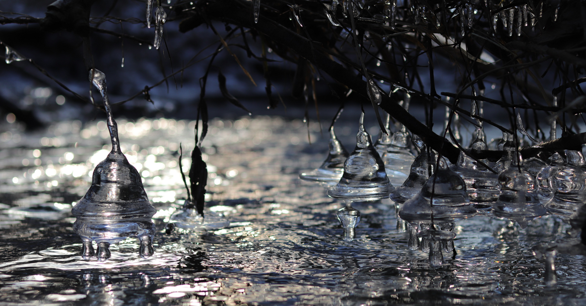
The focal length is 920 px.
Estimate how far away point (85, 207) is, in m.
0.825
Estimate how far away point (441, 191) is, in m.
0.755
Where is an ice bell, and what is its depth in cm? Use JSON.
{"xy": [113, 199], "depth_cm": 82.2}
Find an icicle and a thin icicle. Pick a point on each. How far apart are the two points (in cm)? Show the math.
Icicle: pixel (553, 123), depth ~ 84.4 cm
Thin icicle: pixel (159, 25), depth ~ 85.3 cm
Difference in the image plane ~ 37.5 cm
Depth difference = 85.3 - 84.4 = 0.9 cm
Distance = sqrt(difference in the image plane**2 + depth difference**2) = sqrt(37.5**2 + 0.9**2) = 37.5 cm
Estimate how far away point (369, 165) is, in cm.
87.0
